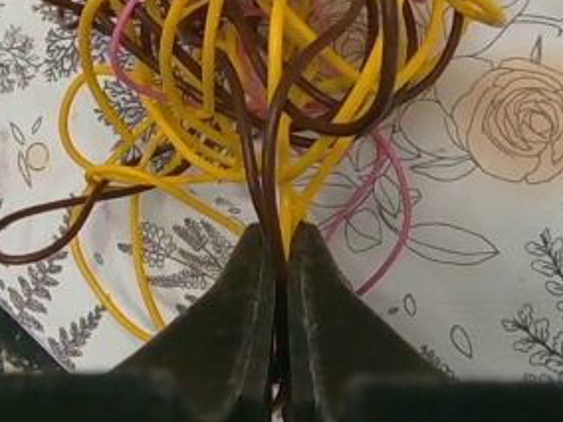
Q1. Distance from camera to the spot at pixel (52, 159) minus distance to the spot at pixel (526, 232): what is it in cm? Round it. Spell it out.
A1. four centimetres

Q2. Relative to the camera, is the spot at pixel (42, 242) nearer than the spot at pixel (494, 163)? Reply YES or NO.
A2. NO

Q3. The spot at pixel (337, 185) closer than the spot at pixel (341, 125)? Reply YES or NO.
A3. NO

Q4. The spot at pixel (518, 230) — depth in cm? Round it. Spell it out.
A4. sixteen centimetres

Q5. What is the direct line distance between the spot at pixel (337, 185) and the spot at pixel (341, 125) in cm? Round it. Spell it out.
A5. four centimetres

